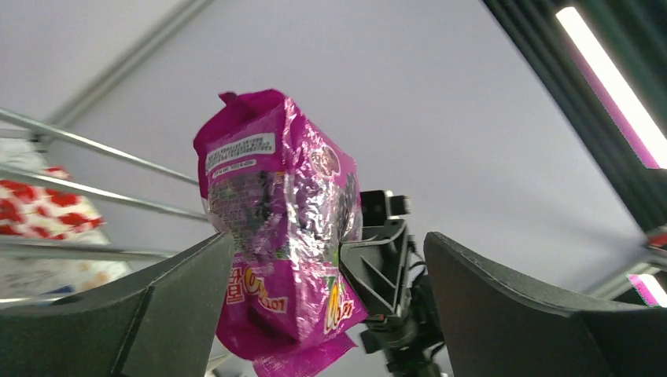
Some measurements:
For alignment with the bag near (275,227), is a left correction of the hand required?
Yes.
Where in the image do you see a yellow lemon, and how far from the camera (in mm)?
I can't find the yellow lemon in this picture.
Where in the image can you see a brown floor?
I don't see the brown floor anywhere in the frame.
